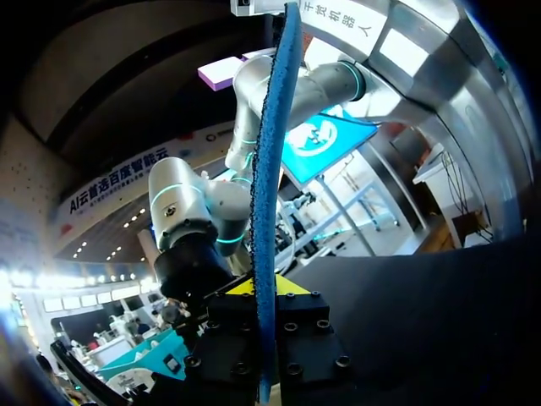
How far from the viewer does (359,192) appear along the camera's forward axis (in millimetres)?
2190

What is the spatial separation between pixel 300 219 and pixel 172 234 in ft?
10.145

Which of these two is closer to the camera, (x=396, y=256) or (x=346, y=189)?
(x=396, y=256)

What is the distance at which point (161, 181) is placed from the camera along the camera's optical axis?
25.7cm

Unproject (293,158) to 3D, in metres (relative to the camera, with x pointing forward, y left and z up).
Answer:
(1.495, -0.213, 0.419)

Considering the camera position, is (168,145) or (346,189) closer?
(346,189)

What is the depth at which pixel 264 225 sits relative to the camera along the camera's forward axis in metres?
0.063

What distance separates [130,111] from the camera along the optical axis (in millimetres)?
3342

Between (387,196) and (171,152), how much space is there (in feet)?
22.908

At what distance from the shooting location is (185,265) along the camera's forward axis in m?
0.135

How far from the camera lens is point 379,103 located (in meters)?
0.349

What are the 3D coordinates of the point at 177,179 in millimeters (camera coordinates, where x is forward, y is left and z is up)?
(262, 150, 45)

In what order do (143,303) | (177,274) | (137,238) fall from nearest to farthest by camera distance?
(177,274) → (143,303) → (137,238)

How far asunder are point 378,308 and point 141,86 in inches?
213.17

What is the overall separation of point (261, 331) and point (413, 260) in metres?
0.360

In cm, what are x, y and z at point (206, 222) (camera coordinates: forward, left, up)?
(23.2, 8.5, -2.0)

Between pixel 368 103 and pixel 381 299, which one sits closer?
pixel 381 299

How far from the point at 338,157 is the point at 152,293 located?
6.512 metres

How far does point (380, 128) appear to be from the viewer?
1.477 meters

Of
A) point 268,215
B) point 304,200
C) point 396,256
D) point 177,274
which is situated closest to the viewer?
point 268,215

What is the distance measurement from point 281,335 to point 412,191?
79.16 inches

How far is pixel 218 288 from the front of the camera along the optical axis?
18.0cm

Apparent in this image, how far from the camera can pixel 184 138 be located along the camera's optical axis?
20.131 ft
